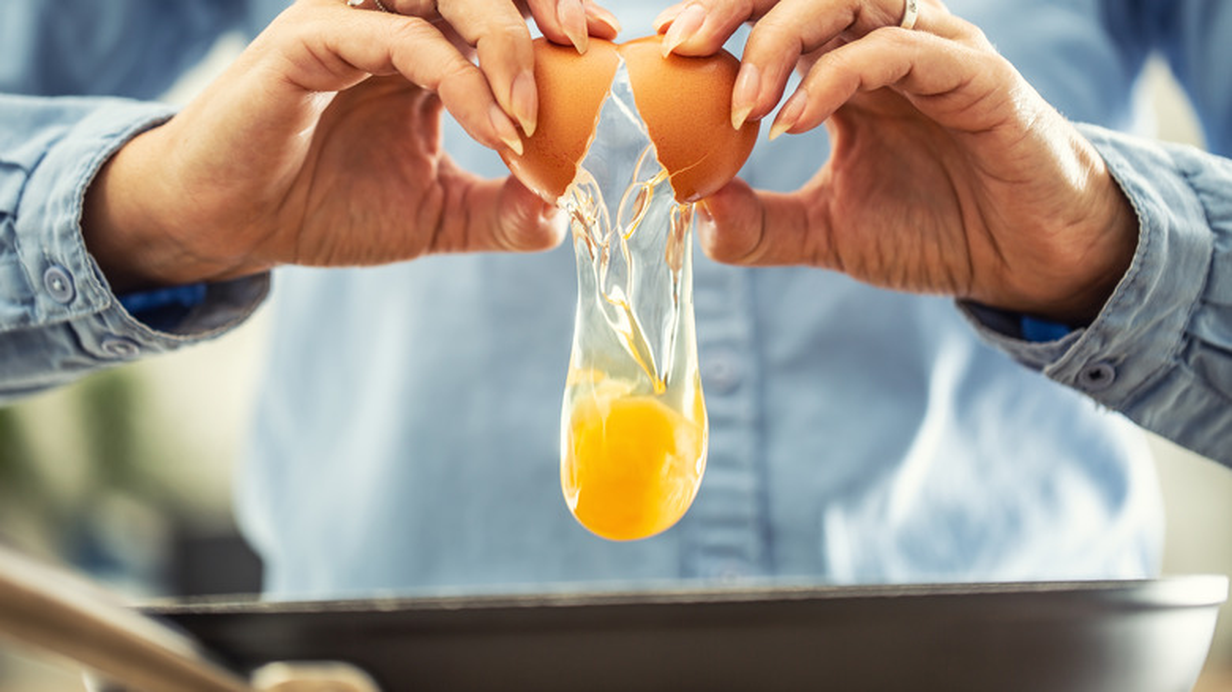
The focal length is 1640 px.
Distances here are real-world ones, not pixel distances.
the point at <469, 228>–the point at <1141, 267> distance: 202mm
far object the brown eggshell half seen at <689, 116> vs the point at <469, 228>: the point at <469, 228>
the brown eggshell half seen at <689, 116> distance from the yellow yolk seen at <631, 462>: 93mm
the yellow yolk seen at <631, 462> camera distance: 438mm
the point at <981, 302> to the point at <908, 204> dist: 41mm
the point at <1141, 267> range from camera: 477mm
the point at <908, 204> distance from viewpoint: 507mm
